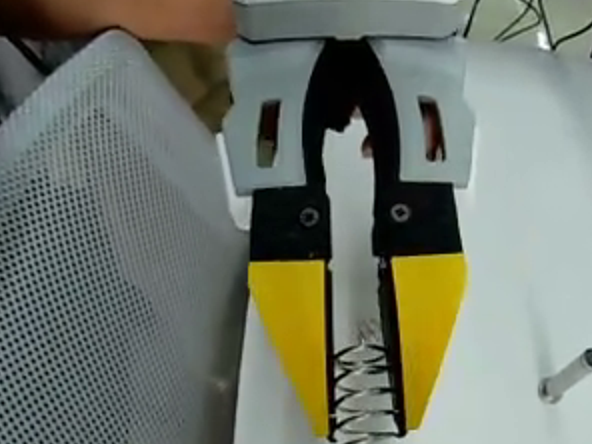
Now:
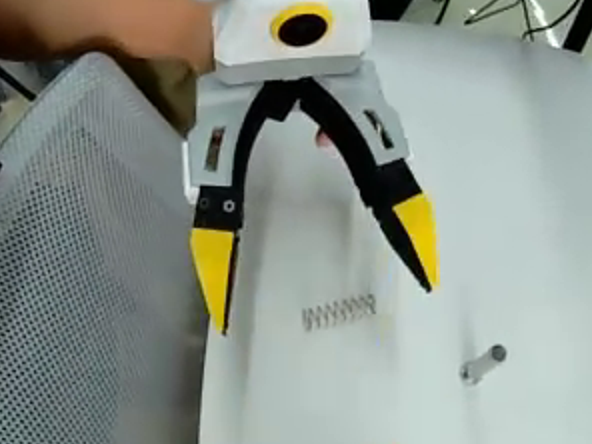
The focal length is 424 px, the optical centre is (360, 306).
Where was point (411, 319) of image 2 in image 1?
[479, 335]
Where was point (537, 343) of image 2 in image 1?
out of view
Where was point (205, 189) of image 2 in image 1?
moved
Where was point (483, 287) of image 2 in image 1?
[552, 293]
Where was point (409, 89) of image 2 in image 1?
hidden
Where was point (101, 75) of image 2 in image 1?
[122, 53]
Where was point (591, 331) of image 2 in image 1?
out of view
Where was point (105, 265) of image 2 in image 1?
[120, 266]
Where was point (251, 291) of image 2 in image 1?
hidden
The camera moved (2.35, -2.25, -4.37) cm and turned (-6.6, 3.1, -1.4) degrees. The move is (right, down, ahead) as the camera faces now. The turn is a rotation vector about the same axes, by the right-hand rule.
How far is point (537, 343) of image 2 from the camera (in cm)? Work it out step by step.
Same point in image 1: out of view, so can't triangulate
Depth ≈ 30.9 cm
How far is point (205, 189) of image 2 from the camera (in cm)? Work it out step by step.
Same point in image 1: it moved, so can't triangulate
Depth ≈ 18.4 cm
